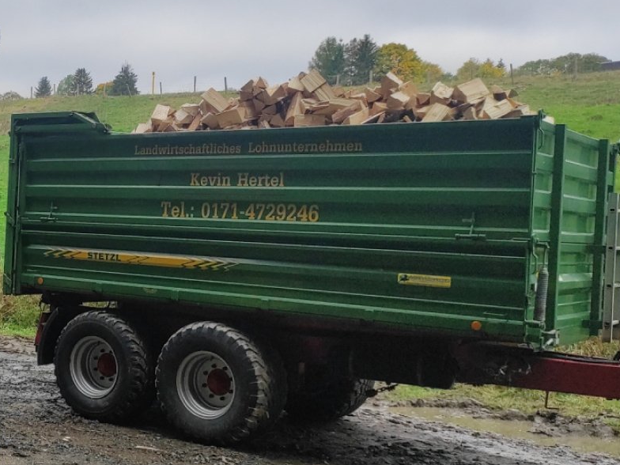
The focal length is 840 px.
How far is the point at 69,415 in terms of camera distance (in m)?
6.99

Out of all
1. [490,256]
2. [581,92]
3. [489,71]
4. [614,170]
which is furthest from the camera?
[489,71]

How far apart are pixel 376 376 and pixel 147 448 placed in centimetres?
172

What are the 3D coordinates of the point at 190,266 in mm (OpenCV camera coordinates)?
(-913, 258, 6419)

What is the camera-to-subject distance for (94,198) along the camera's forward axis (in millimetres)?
6988

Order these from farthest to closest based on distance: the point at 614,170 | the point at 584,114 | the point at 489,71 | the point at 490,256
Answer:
1. the point at 489,71
2. the point at 584,114
3. the point at 614,170
4. the point at 490,256

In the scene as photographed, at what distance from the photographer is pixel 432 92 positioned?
20.1ft

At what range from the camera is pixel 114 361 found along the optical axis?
6.89 m

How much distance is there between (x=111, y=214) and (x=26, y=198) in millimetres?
1005

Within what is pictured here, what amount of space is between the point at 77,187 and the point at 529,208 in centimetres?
388

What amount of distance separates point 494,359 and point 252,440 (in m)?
1.85

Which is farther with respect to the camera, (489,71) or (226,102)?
(489,71)

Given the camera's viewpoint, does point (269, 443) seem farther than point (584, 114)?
No

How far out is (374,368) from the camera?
19.4ft

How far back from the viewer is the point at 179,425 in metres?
6.33

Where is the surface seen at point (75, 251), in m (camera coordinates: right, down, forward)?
(-1.98, 0.16, 7.06)

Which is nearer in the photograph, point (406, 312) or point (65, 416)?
point (406, 312)

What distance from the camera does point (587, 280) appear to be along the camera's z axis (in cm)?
588

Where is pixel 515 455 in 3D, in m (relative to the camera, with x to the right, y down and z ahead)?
(1.61, 1.76, 6.57)

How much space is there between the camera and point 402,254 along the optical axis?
5.54 m

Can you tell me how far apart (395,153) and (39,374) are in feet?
16.6

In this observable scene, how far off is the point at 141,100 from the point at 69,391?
39168 mm

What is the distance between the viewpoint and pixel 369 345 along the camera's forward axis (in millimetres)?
5936
